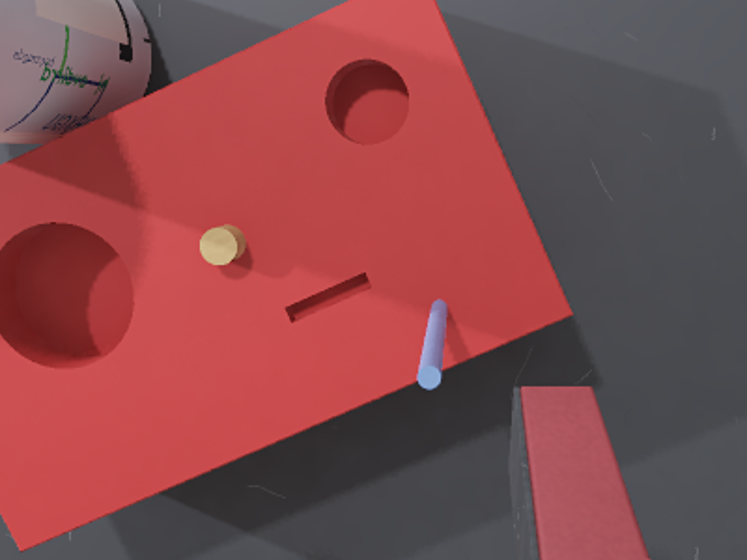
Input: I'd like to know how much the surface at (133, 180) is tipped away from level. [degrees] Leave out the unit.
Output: 0
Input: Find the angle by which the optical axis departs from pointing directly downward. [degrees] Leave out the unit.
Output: 11
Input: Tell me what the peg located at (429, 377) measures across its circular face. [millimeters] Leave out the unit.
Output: 4
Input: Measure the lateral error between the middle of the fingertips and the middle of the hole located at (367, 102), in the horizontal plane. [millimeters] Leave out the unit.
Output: 50
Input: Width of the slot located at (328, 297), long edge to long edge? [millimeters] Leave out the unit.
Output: 4
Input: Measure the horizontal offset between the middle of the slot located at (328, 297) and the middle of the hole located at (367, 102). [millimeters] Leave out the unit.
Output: 48
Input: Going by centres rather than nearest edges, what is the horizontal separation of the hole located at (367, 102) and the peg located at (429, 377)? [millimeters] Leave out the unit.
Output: 52
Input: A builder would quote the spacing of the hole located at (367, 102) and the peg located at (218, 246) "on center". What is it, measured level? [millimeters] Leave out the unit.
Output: 48
